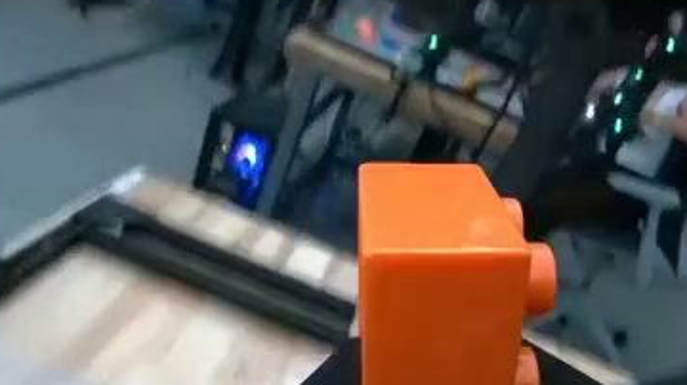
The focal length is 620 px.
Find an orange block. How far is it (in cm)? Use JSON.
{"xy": [443, 248], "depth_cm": 7.0}
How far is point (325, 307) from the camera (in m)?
0.664
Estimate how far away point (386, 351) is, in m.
0.074
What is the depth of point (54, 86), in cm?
294.6
